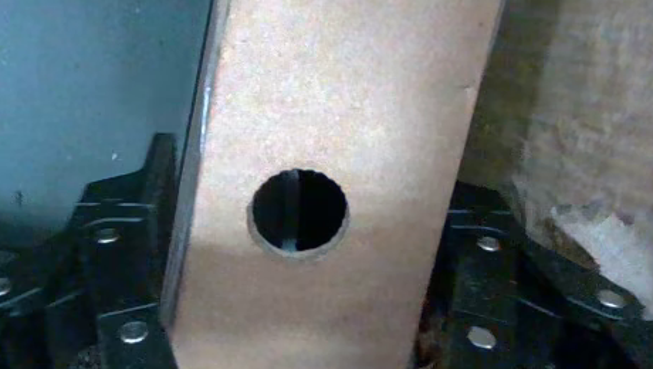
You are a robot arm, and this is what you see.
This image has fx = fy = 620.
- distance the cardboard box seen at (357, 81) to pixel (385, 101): 0.7 centimeters
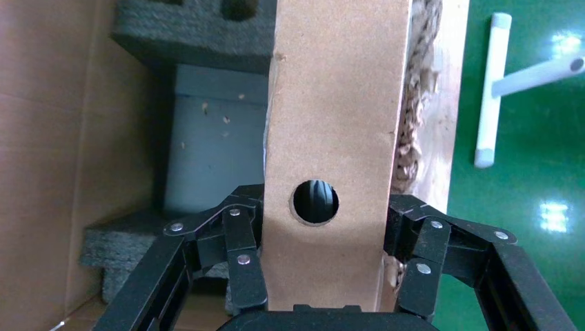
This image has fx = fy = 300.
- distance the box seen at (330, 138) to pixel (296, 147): 1.4 centimeters
